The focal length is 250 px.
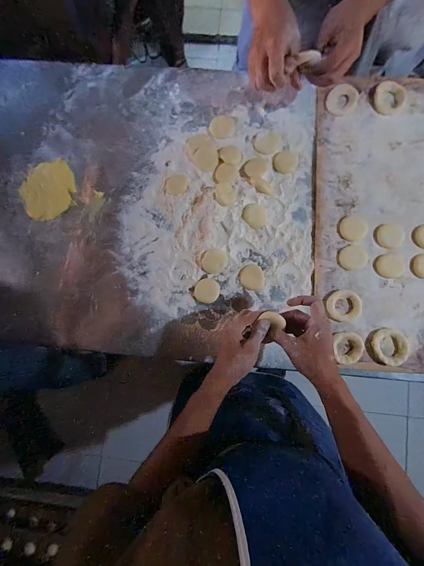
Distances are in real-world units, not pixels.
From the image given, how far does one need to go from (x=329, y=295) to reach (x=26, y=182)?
670mm

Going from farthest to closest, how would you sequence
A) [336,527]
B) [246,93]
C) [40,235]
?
1. [246,93]
2. [40,235]
3. [336,527]

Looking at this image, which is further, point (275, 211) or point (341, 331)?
point (275, 211)

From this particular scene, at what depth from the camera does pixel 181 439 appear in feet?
1.17

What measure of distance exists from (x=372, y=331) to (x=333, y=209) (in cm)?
25.4

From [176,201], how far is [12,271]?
0.38 m

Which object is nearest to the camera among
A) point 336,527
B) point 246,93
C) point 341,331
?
point 336,527

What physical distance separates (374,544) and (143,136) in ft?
2.50

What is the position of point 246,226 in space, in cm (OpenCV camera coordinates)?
(6.8, -11.2, 52.2)

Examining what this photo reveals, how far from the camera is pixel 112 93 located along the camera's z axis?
23.19 inches

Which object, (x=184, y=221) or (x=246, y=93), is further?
(x=246, y=93)

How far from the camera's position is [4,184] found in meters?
0.55

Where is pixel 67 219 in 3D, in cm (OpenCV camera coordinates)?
(-31.2, -13.5, 53.7)

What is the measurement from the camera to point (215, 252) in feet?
1.67

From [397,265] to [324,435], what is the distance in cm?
36.1

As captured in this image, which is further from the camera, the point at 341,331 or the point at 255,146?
the point at 255,146

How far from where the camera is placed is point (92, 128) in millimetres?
575

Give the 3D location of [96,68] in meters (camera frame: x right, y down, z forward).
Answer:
(-0.267, -0.488, 0.602)

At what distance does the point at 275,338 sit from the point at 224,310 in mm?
135

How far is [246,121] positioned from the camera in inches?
22.73

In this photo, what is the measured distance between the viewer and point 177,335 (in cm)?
49.2

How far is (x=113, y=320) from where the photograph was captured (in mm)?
490

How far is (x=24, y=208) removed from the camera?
21.14 inches
